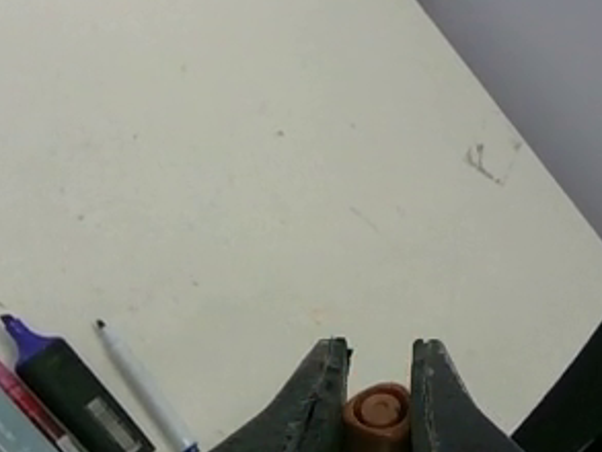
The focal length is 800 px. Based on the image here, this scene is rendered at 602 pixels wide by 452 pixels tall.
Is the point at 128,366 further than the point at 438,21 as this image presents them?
No

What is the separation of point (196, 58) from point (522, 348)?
1.075 feet

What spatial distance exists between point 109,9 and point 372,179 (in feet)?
0.75

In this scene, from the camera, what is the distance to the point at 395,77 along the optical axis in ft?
2.40

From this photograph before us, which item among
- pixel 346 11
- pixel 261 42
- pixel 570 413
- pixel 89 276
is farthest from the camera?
pixel 346 11

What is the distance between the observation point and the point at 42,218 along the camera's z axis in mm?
472

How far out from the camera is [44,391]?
403 millimetres

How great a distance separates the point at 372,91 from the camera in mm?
697

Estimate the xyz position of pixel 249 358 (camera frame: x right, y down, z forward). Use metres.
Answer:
(-0.028, 0.077, 0.479)

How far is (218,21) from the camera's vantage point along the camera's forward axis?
2.148 feet

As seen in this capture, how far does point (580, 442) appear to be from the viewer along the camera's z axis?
0.557 feet

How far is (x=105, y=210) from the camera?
0.49 meters

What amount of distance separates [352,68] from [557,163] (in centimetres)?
25.5

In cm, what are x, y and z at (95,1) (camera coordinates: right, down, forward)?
(-14.4, -16.0, 59.8)

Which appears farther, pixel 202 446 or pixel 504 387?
pixel 504 387

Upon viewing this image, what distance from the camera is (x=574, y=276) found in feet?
2.23

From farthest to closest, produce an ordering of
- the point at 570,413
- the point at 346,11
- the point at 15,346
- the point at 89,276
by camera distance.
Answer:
the point at 346,11
the point at 89,276
the point at 15,346
the point at 570,413

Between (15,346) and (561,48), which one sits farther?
(561,48)

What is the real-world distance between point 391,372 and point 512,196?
259 mm

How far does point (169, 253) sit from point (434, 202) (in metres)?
0.24

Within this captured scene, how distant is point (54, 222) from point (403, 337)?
0.756 ft

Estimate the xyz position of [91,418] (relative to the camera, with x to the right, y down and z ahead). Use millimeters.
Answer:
(-98, 91, 402)

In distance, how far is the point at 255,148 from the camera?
586 millimetres
